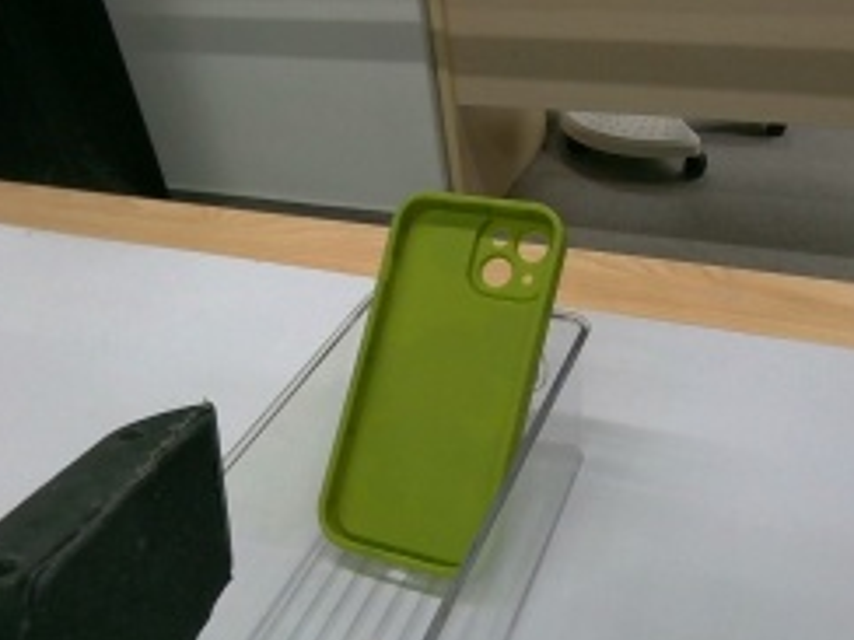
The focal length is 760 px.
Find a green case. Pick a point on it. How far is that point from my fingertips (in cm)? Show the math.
Where the fingertips would meet: at (552, 431), depth ≈ 11.2 cm
Green case: at (474, 253), depth ≈ 32.2 cm
Ahead = object depth - fingertip depth = 32.2 - 11.2 = 21.0 cm
Right of the fingertips ≈ -1.6 cm
Down from the fingertips ≈ -6.3 cm
Total distance = sqrt(ahead^2 + right^2 + down^2) = sqrt(21.0^2 + (-1.6)^2 + (-6.3)^2) = 22.0 cm
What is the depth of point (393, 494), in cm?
30.9
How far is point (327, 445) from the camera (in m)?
0.321
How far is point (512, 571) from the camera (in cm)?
26.1
